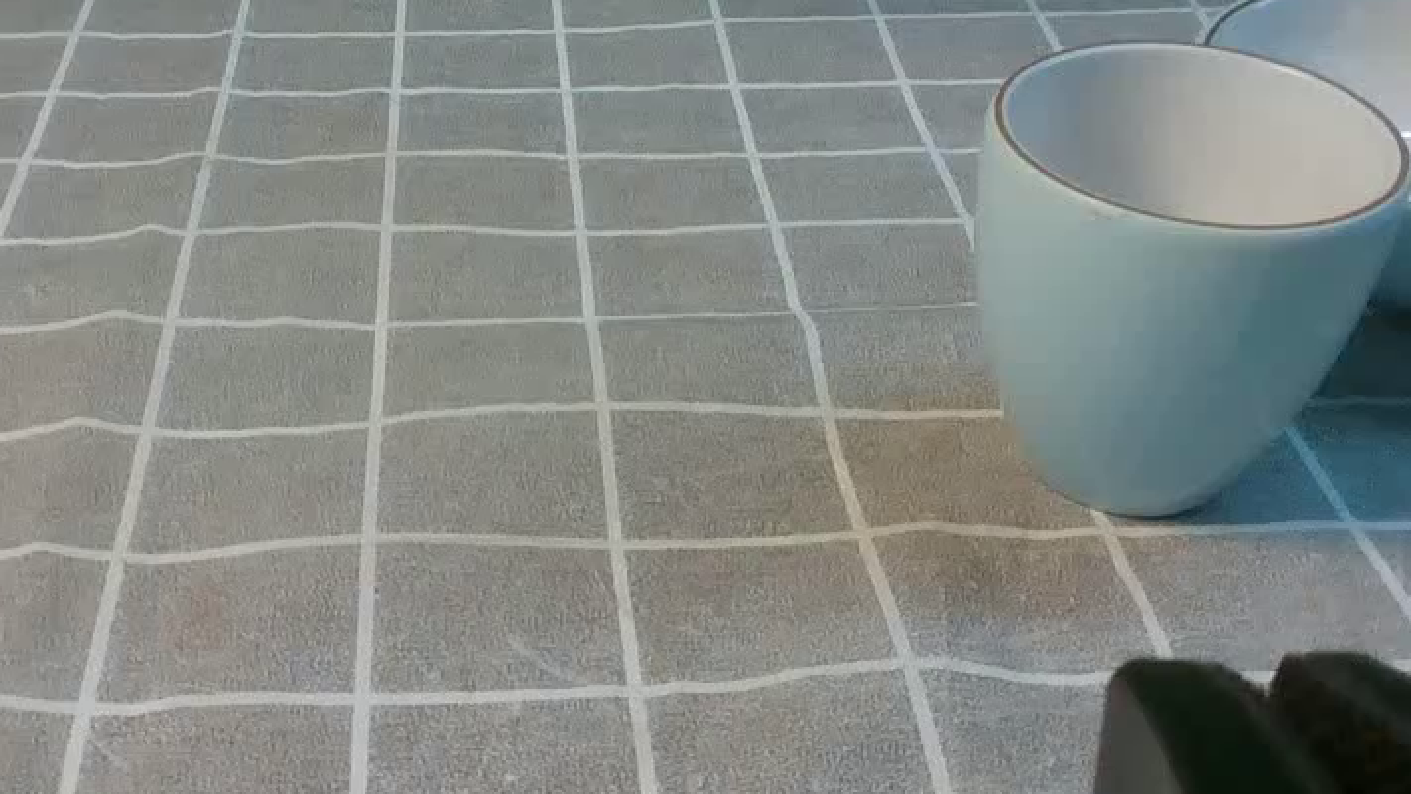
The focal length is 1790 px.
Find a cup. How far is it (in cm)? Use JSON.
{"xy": [1175, 278], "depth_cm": 30.9}
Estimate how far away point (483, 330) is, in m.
0.41
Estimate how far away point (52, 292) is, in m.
0.43
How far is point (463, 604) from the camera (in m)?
0.34
